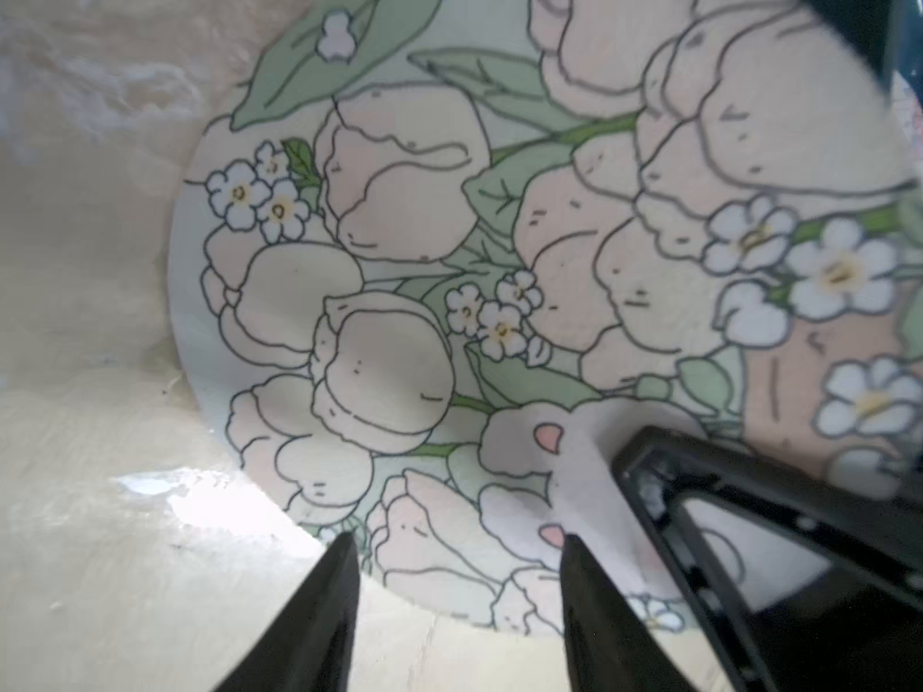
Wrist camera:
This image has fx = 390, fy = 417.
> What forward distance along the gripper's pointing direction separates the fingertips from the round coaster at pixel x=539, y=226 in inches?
1.6 inches
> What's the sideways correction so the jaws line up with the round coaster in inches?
right by 0.7 inches
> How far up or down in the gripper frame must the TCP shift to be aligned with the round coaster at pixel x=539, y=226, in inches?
up by 2.6 inches
